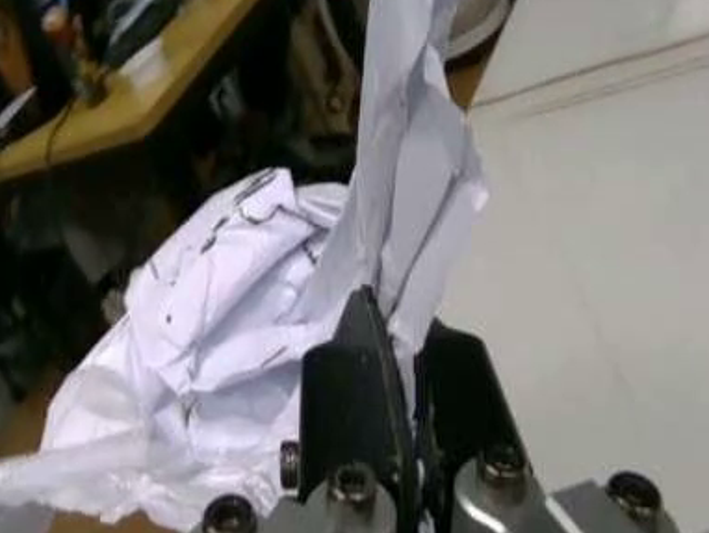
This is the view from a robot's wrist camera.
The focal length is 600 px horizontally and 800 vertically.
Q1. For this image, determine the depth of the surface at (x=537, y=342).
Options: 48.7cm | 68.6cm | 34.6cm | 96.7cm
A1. 34.6cm

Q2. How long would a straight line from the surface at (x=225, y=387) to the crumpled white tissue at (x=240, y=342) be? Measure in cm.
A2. 1.0cm

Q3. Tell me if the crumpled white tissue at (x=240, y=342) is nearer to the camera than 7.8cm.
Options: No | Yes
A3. No

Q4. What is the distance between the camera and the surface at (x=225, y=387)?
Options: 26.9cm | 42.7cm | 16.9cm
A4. 16.9cm

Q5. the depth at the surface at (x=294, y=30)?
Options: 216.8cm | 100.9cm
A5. 216.8cm

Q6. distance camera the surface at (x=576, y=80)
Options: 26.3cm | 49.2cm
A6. 49.2cm

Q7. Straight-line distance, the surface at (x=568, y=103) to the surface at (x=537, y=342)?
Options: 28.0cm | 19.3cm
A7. 19.3cm

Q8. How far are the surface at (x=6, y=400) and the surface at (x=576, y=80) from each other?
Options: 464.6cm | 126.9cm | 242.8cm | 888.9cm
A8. 242.8cm

